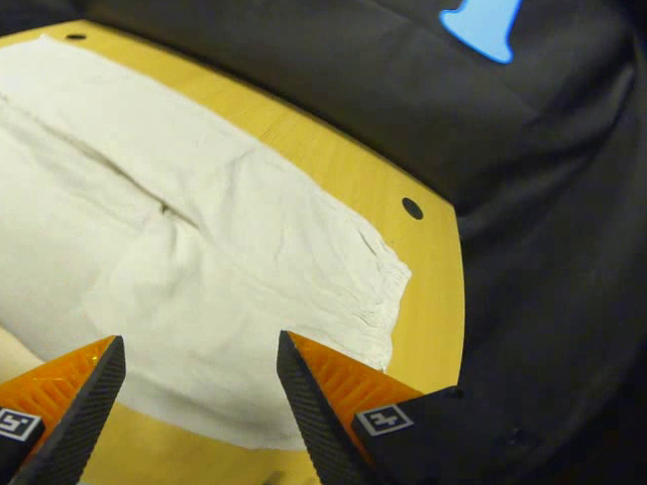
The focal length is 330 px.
<question>From the viewpoint of this shot, is the trousers seen at <118, 237> under 22 inches away? (yes/no)</question>
<answer>Yes</answer>
<question>Say the depth of the worktop seen at <340, 156>. Give it in inches. Answer in a sentence.</question>
<answer>From the look of it, the worktop seen at <340, 156> is 23 inches from the camera.</answer>
<question>I'd like the distance from the camera to the spot at pixel <183, 368>. Give it in inches. Answer in a sentence.</question>
<answer>In this image, the depth of the spot at pixel <183, 368> is roughly 9 inches.</answer>
<question>Is the spot at pixel <131, 278> nearer the camera than the gathered waist seen at <375, 282> is? (yes/no)</question>
<answer>Yes</answer>
